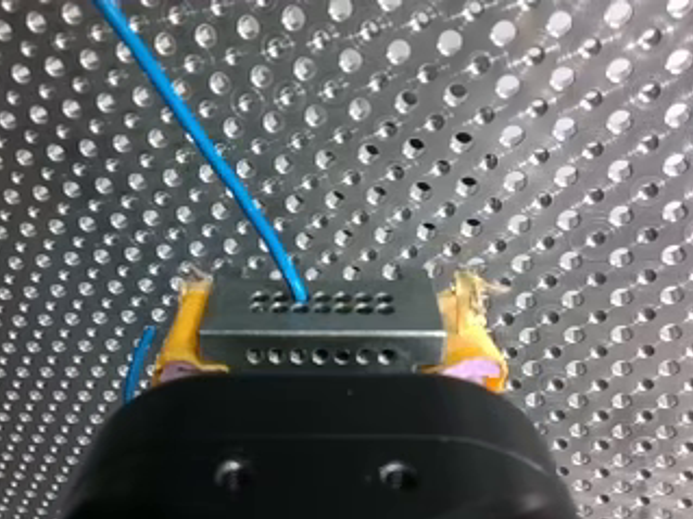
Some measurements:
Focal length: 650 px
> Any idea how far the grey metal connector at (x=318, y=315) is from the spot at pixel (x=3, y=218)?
about 30.7 cm
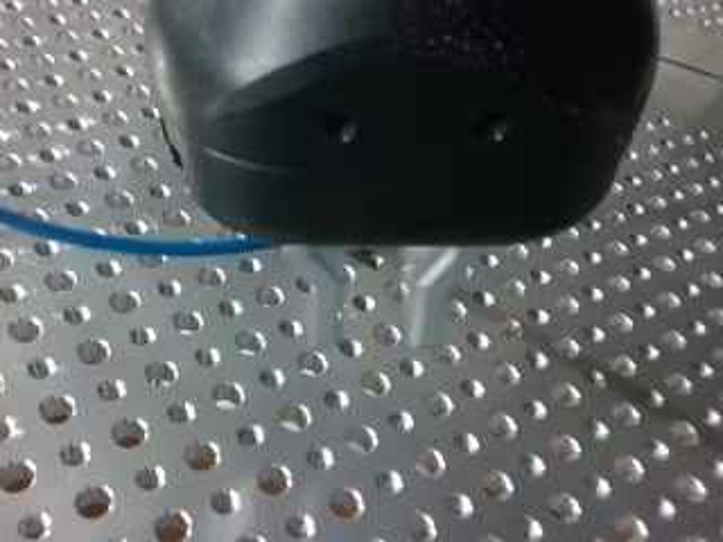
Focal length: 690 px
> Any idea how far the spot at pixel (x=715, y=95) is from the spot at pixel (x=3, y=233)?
about 36.1 cm
